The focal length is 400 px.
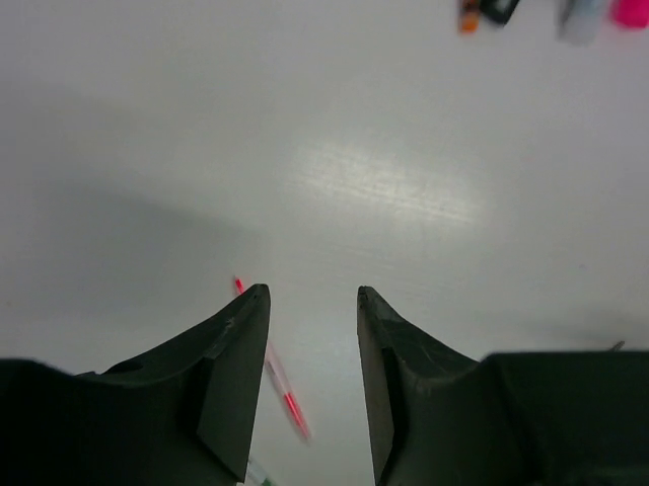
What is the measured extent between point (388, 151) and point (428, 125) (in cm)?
3.4

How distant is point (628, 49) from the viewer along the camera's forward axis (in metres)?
0.30

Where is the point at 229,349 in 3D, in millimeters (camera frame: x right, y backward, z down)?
(-22, -90, 23)

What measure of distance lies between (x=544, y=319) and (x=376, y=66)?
0.25 m

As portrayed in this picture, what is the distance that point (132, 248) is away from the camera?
0.25 meters

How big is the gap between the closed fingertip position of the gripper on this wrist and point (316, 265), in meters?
0.13

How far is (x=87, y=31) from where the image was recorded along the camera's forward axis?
22.5 centimetres

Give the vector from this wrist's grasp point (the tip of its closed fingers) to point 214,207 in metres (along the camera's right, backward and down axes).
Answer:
(-0.068, -0.109, -0.043)

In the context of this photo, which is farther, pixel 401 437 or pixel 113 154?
pixel 113 154

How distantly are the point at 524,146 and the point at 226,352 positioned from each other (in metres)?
0.29

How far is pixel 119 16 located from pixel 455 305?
0.30 meters

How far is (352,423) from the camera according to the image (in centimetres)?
31.2

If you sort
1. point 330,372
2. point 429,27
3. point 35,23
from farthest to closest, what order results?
point 330,372 > point 429,27 > point 35,23

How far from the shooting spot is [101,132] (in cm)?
23.6

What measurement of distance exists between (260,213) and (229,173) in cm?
3.2

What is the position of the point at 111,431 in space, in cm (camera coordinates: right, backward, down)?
(-2.6, -4.8, 2.2)

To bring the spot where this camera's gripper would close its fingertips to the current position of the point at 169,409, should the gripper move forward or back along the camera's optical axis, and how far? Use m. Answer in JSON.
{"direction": "back", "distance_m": 0.093}

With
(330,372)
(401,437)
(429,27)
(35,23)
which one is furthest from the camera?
(330,372)

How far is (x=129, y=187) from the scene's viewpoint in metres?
0.24

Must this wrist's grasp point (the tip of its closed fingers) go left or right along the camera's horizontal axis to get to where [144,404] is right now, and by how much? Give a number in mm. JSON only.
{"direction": "left", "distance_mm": 17}

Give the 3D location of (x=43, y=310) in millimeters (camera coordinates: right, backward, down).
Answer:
(-180, -248, 40)

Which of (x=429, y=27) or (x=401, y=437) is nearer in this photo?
(x=401, y=437)

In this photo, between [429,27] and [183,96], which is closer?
[183,96]

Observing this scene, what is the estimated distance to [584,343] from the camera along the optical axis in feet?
1.14

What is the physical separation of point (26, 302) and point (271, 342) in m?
0.16

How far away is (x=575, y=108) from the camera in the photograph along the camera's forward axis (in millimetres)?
301

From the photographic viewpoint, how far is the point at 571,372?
33 mm
